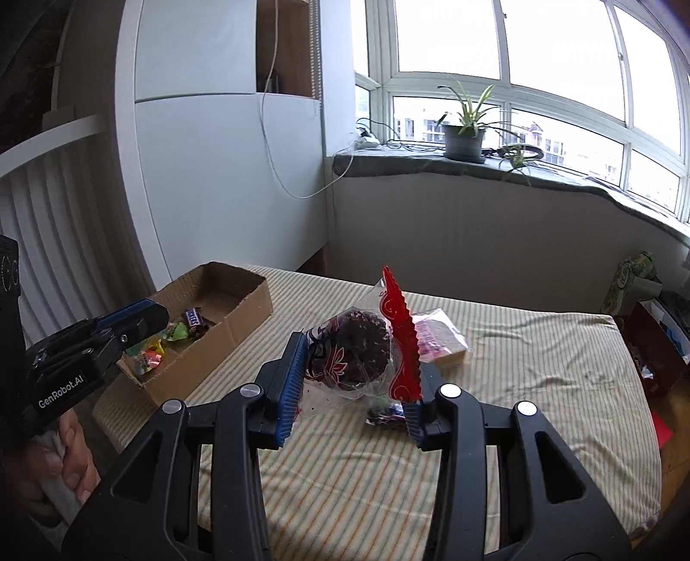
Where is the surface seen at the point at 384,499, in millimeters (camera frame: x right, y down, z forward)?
(35, 205, 174)

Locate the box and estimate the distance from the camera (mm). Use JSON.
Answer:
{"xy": [246, 315], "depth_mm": 359}

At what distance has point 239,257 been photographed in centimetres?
57.4

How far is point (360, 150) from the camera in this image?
0.879 m

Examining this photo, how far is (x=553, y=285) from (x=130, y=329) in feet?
3.275

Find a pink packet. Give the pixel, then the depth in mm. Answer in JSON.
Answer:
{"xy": [436, 341], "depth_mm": 310}

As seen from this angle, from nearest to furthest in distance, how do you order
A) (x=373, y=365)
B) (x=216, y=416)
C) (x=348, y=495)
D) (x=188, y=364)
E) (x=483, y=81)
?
(x=216, y=416)
(x=373, y=365)
(x=348, y=495)
(x=188, y=364)
(x=483, y=81)

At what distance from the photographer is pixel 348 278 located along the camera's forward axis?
1021 millimetres

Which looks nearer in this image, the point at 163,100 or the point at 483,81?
the point at 163,100

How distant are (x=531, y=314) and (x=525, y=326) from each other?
0.043 m

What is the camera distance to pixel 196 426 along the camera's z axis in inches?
2.31

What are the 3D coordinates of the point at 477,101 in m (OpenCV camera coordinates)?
(0.705, -0.925, 1.085)

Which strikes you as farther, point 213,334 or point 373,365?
point 213,334

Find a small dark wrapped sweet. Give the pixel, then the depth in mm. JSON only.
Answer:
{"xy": [386, 417], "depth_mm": 241}

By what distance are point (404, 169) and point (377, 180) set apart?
9.5cm

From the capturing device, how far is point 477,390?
10.75 inches

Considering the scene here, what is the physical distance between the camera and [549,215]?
610 millimetres

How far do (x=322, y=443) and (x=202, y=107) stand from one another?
0.558 meters

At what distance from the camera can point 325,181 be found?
2.821ft

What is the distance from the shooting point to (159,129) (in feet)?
1.005
